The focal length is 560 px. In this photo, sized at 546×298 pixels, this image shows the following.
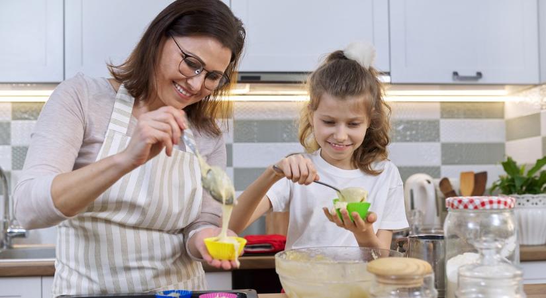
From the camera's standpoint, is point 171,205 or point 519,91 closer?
point 171,205

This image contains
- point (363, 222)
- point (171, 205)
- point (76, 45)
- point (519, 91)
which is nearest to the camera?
point (363, 222)

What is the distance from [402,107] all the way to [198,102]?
4.88 feet

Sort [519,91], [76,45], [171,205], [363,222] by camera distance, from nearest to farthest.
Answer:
1. [363,222]
2. [171,205]
3. [76,45]
4. [519,91]

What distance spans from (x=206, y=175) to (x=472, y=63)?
5.78ft

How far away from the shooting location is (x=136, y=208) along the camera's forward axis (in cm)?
138

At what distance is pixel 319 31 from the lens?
7.88 feet

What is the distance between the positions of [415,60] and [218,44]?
4.31 feet

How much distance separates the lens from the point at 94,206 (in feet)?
4.39

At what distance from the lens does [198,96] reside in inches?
55.7

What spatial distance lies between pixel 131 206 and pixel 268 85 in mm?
1250

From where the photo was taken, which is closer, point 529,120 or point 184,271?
point 184,271

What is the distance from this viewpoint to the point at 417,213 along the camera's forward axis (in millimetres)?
2373

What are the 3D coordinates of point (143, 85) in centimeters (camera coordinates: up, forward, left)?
(16, 143, 33)

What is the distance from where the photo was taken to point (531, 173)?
226 centimetres

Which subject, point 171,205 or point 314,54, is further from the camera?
point 314,54

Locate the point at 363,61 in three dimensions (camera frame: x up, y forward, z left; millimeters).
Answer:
(257, 1665, -266)

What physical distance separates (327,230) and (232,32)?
0.61 meters

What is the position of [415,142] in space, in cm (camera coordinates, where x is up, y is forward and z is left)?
(3, 279, -71)

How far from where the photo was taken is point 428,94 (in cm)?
272

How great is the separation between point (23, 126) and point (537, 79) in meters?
2.32

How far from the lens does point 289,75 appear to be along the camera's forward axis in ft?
7.83

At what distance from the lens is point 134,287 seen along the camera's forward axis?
138 centimetres
